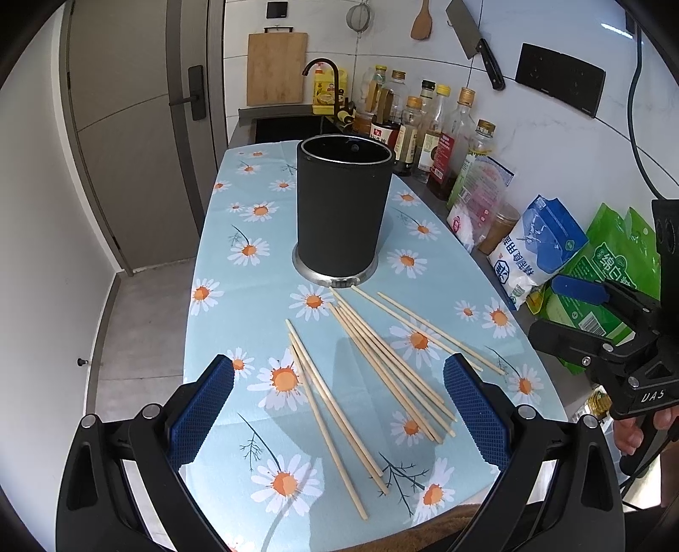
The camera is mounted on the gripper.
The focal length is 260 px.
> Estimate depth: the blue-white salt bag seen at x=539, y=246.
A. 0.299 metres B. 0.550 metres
A
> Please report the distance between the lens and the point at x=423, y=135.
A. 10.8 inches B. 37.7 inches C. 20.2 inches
C
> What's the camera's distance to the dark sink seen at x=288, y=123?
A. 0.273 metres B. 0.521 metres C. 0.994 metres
C
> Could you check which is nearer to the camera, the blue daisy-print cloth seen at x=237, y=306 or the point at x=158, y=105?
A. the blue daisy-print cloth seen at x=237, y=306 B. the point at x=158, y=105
A
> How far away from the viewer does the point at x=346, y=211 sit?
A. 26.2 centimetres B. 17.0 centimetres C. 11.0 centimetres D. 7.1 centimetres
A
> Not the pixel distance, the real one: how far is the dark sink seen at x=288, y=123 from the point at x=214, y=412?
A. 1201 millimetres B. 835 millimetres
A
